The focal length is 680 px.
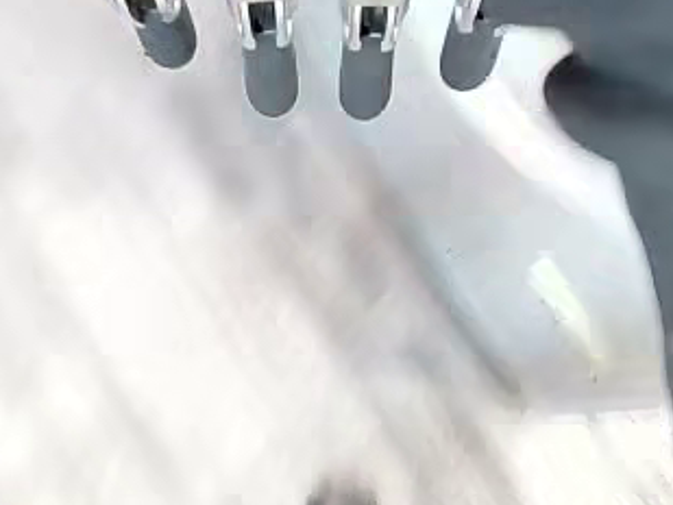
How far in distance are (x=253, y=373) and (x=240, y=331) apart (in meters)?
0.032

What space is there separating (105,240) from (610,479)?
1.345ft

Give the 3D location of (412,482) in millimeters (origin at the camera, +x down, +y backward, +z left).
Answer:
(173, -522, -57)

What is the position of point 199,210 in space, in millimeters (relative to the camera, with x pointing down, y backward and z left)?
(-33, -527, 108)

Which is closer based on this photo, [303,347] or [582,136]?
[582,136]

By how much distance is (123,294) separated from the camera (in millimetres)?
488

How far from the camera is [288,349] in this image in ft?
1.700

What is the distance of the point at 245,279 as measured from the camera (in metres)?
0.522

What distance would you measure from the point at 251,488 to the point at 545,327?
0.768 feet

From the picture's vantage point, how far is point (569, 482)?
1.791 feet

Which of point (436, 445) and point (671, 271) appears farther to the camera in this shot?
point (436, 445)

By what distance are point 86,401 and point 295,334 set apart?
0.155 meters

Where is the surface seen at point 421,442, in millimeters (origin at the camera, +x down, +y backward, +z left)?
(147, -533, -65)

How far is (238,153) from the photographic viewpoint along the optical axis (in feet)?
1.818

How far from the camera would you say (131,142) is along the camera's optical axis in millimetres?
525

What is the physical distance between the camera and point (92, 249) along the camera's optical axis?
49.0 cm

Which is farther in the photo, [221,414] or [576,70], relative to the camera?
[221,414]

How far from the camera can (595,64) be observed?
0.063m

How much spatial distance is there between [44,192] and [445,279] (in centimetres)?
30.9

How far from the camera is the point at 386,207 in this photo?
552 mm

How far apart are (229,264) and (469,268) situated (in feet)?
0.598
